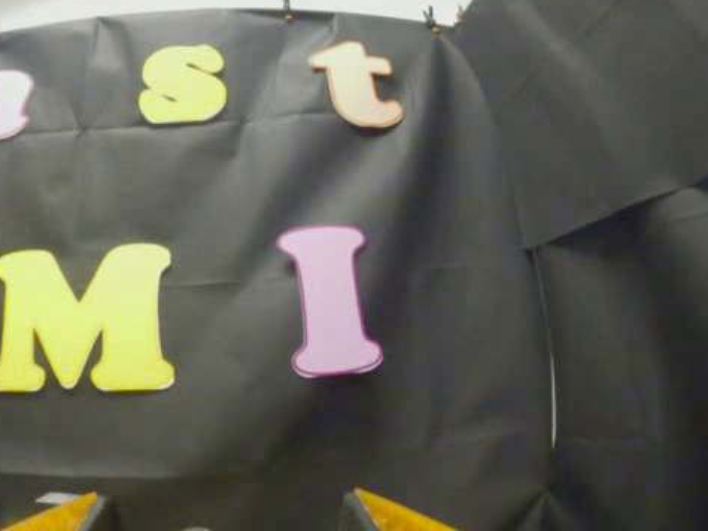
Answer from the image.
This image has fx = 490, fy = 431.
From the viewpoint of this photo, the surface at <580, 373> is 76.6 cm away.
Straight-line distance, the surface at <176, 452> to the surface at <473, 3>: 136.8 cm.
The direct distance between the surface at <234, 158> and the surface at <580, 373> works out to 80.8 cm.
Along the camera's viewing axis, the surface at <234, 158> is 94.1 cm out.
